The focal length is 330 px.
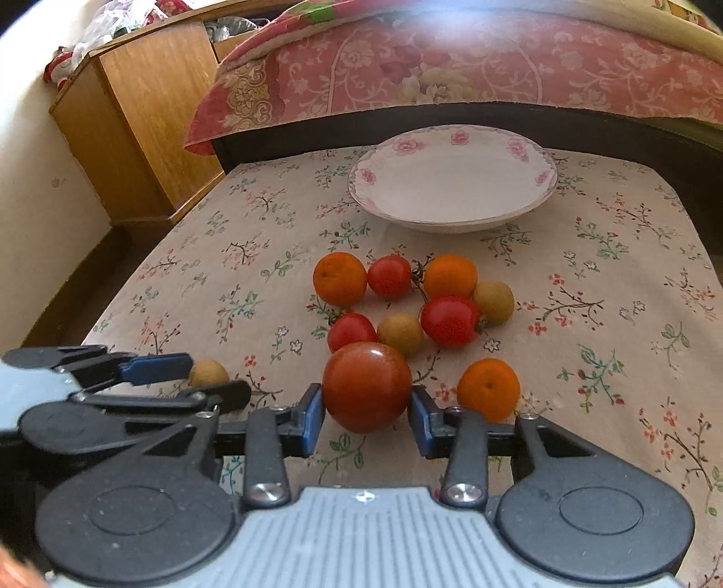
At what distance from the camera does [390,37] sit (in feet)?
0.935

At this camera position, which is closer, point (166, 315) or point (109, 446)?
point (109, 446)

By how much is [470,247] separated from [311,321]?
0.128 m

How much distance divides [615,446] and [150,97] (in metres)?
0.992

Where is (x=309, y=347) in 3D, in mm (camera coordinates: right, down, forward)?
(-35, 21, 217)

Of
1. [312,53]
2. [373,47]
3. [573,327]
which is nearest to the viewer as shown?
[573,327]

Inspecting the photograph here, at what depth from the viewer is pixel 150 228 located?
2.730ft

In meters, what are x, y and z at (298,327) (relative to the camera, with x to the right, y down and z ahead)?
(-0.045, 0.009, 0.231)

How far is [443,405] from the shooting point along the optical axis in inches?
6.75

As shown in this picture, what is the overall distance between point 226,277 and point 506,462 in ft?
0.857

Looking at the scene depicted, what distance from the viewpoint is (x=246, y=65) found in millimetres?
364

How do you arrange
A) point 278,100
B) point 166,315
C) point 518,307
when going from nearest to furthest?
point 518,307, point 166,315, point 278,100

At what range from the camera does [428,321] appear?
18.7 centimetres

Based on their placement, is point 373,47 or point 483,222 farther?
point 373,47

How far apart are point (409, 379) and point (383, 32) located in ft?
1.241

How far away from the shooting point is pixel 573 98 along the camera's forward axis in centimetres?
24.5

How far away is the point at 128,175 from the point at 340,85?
0.719 m

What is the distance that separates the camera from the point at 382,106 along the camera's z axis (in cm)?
33.8

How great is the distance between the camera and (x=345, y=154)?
391mm

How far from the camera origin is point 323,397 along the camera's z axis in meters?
0.130

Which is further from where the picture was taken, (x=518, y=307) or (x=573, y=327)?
(x=518, y=307)

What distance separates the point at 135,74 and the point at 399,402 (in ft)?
2.978

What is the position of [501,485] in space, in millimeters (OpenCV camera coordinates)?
(65, 80, 136)
